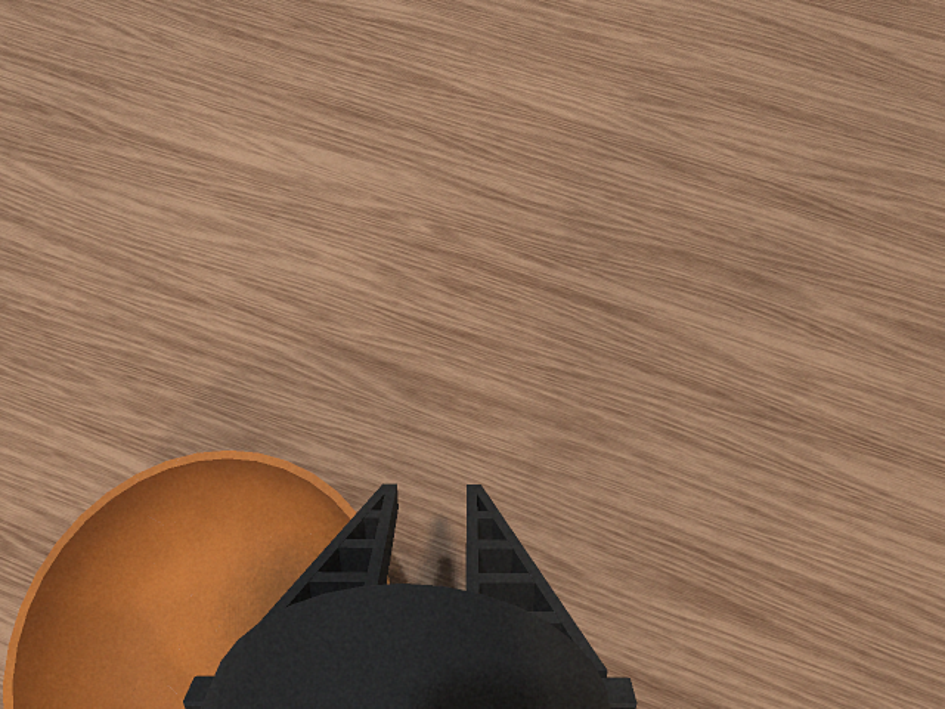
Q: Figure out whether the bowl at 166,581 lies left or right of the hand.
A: Left, as far as I can tell.
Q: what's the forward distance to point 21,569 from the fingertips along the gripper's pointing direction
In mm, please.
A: Around 32 millimeters to go.
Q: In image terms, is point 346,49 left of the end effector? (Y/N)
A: Y.
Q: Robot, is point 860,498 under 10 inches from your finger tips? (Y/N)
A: Y.
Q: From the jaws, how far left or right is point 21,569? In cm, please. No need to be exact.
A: Maybe 17 centimeters to the left.
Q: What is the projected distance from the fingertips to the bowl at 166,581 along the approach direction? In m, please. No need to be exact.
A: 0.03 meters.
